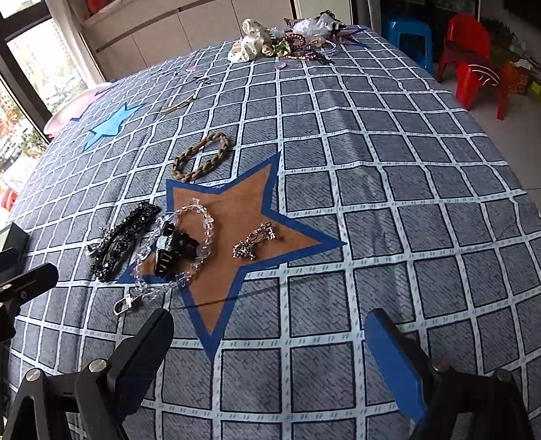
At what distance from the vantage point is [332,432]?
95 millimetres

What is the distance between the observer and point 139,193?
224mm

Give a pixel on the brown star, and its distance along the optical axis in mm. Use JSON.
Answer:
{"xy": [239, 225], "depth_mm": 178}

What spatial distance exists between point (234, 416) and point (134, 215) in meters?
0.174

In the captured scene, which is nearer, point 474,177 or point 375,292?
point 375,292

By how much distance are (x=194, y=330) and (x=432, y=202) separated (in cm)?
18.3

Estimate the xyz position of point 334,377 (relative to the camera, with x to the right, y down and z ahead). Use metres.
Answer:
(0.034, 0.081, 0.112)

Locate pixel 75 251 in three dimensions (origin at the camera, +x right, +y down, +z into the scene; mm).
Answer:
(-195, 27, 201)

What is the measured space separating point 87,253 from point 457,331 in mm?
293

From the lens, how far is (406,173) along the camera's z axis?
17.9cm

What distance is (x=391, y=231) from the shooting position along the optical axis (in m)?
0.153

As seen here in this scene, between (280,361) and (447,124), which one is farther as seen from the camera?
(447,124)

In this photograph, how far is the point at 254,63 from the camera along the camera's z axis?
35.1cm

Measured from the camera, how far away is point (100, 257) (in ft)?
0.588

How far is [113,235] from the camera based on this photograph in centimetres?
18.8

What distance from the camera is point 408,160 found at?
188 millimetres

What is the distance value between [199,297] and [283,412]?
86 mm

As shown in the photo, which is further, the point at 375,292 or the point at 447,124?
the point at 447,124
